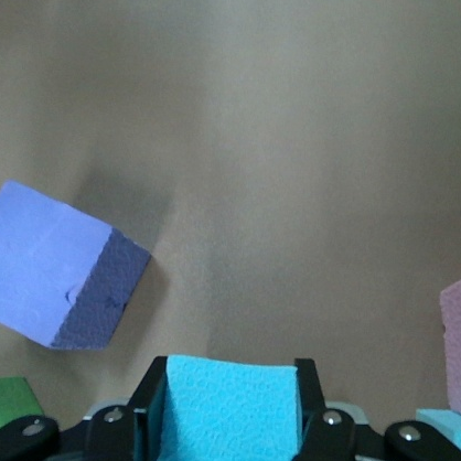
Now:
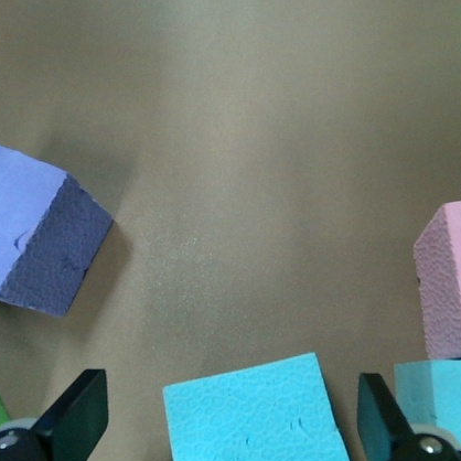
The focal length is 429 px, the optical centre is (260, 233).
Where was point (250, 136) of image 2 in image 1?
[284, 173]
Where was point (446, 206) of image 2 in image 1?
out of view
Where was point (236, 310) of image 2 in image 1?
[267, 349]
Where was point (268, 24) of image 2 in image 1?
[304, 55]
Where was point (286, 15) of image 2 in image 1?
[322, 45]
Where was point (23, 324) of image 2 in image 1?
[68, 353]
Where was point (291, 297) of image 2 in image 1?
[319, 338]
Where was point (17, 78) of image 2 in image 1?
[57, 107]
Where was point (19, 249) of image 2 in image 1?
[70, 302]
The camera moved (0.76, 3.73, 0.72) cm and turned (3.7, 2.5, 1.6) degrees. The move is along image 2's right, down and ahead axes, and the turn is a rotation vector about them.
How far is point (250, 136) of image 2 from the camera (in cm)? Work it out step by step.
In image 1: (284, 173)
Lens distortion: small
Corrected for the turn = (284, 173) rotated by (-3.7, -2.5, -1.6) degrees = (264, 201)
Shift in y = 201 - 136 = 65 px
Pixels from centre = 201 - 233 = -32 px
Depth = (focal length · move down - pixels from centre · move ahead) / shift = (429 · 3.73 - (-32) · 0.72) / 65 = (1600.17 - (-23.04)) / 65 = 1623.21 / 65 = 25.0 cm
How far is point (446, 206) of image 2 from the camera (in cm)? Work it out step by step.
In image 1: out of view, so can't triangulate
Depth ≈ 17.0 cm
